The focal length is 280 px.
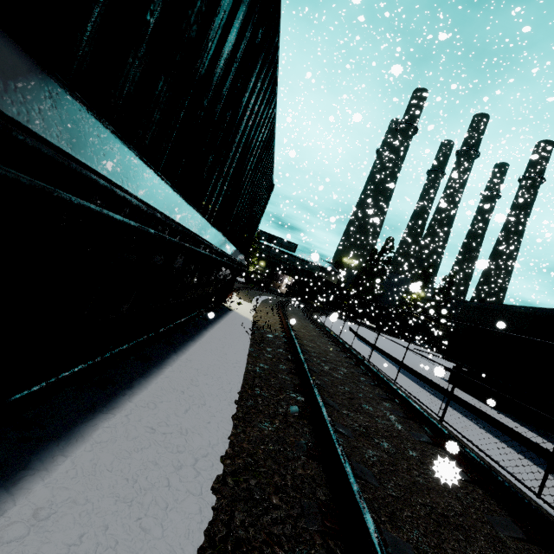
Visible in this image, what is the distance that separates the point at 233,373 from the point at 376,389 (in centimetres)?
347

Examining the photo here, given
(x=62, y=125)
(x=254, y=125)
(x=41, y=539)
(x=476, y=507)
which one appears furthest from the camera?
(x=254, y=125)

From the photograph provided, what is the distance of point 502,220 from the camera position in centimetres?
478

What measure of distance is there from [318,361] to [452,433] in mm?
2773

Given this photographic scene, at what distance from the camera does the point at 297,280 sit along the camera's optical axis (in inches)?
1532

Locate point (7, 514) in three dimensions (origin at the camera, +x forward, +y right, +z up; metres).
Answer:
(1.13, -1.10, -0.97)

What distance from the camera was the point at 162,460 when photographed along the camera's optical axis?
1800mm

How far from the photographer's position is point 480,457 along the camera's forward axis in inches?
175

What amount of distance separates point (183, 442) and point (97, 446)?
0.58m

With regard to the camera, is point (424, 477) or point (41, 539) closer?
point (41, 539)

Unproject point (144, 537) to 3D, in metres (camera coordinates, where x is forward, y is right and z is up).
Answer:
(1.32, -0.63, -1.25)

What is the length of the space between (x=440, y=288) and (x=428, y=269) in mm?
5294

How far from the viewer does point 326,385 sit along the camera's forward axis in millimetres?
4746

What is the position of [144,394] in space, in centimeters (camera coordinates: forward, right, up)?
(235, -113, -99)

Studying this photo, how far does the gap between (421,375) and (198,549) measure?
12.1 meters

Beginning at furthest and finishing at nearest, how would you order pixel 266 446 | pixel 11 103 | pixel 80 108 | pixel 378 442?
1. pixel 378 442
2. pixel 266 446
3. pixel 80 108
4. pixel 11 103

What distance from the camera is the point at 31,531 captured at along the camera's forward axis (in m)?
1.12

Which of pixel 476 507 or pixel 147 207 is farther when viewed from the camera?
pixel 476 507

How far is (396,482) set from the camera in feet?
8.52

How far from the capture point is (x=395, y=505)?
2.24 meters

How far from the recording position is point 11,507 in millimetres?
1153

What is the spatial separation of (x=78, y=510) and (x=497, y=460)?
6.21 m

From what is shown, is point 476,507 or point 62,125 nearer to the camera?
point 62,125
